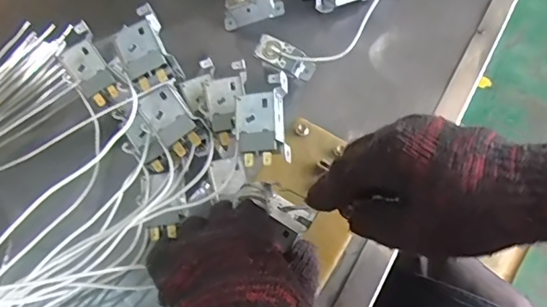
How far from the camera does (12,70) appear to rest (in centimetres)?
47.6

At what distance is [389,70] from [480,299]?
24.5cm

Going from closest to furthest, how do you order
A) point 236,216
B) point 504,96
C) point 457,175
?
point 457,175 → point 236,216 → point 504,96

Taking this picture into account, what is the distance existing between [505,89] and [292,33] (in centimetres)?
116.0

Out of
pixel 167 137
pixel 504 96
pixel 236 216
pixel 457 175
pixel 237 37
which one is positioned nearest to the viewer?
pixel 457 175

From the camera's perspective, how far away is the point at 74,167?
43.4cm

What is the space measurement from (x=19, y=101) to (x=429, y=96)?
0.409m

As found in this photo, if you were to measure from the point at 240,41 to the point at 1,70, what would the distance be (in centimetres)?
24.3

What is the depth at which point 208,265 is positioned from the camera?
11.94 inches

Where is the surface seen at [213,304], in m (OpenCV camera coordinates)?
(-0.036, 0.090, 0.286)

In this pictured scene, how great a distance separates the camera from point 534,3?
5.338 ft

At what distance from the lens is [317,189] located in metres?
0.320

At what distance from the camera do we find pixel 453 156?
26.0 cm

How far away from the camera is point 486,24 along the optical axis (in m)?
0.552

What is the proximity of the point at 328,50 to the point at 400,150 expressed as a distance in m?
0.319

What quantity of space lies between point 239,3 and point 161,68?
176 mm

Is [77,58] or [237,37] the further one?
[237,37]

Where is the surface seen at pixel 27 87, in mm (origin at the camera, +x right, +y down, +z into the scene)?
(-242, -65, 474)

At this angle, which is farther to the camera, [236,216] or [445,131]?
[236,216]

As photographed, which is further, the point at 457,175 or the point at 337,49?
the point at 337,49

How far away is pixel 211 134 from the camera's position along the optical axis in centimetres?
38.7

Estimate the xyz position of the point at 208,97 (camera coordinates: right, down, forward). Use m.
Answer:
(-0.051, -0.044, 0.382)

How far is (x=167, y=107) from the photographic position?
372 mm
